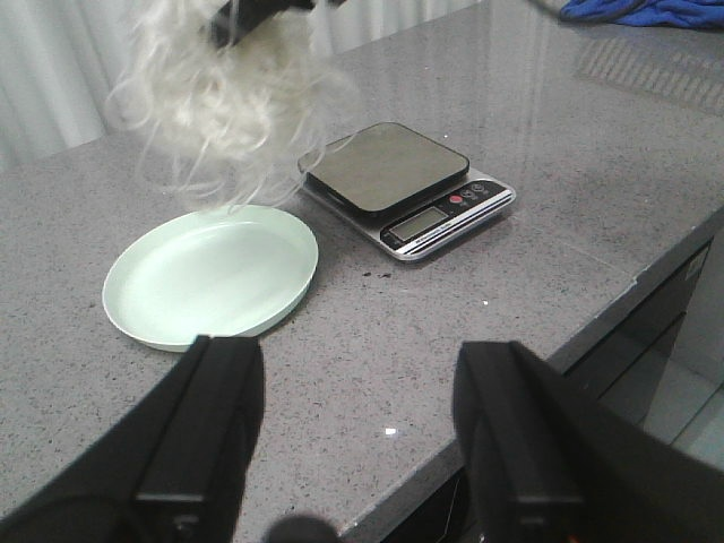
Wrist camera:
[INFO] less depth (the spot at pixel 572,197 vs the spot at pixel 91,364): The spot at pixel 91,364
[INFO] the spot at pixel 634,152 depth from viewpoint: 606 millimeters
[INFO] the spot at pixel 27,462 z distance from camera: 369 millimeters
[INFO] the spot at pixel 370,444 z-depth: 356 millimeters
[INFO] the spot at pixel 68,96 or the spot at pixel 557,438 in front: The spot at pixel 557,438
